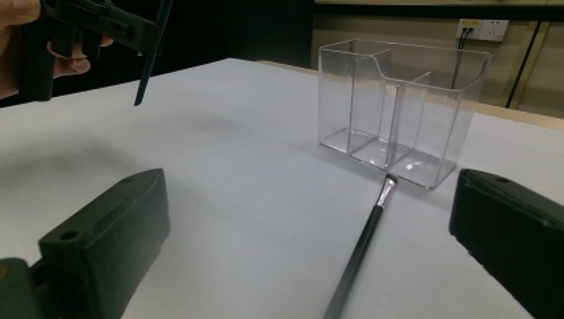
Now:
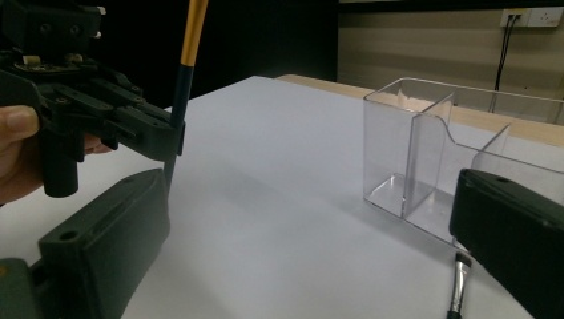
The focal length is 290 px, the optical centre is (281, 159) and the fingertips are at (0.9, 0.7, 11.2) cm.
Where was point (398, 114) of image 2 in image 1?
[344, 63]
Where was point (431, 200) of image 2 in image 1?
[373, 143]
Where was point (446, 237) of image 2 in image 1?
[381, 165]
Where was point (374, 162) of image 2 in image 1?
[327, 116]
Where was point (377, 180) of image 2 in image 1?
[330, 131]
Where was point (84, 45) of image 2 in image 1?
out of view
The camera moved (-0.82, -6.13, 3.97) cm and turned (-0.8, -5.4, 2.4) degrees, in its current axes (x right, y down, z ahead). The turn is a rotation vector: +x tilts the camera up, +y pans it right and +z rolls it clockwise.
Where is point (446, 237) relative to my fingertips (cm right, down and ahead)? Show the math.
In image 1: (381, 165)
Lens distortion: small
Without the rotation = (381, 165) rotated by (0.8, 5.4, -2.4) degrees = (413, 156)
Disparity in y = 156 - 237 = -81 px
Pixels from centre = 156 - 159 = -3 px
Depth = (focal length * move down - pixels from centre * move ahead) / disparity = (290 * (-6.13) - (-3) * 3.97) / (-81) = (-1777.7 - (-11.91)) / (-81) = -1765.79 / (-81) = 21.8 cm
Right of the camera = (x - centre x) * depth / focal length = (446 - 281) * 21.8 / 290 = 12.4 cm
Down from the camera = (y - centre y) * depth / focal length = (237 - 159) * 21.8 / 290 = 5.9 cm
Offset = (right, down, depth) - fingertips = (12.4, 5.9, 21.8) - (0.9, 0.7, 11.2) = (11.5, 5.2, 10.6) cm
Between the fingers? no
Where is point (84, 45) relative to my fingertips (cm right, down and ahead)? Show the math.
In image 1: out of view, so can't triangulate
Depth ~ 20.9 cm
Right of the camera ~ -14.4 cm
Down from the camera ~ -8.3 cm
Offset = (right, down, depth) - fingertips = (-14.4, -8.3, 20.9) - (0.9, 0.7, 11.2) = (-15.3, -9.0, 9.7) cm
Between the fingers? no
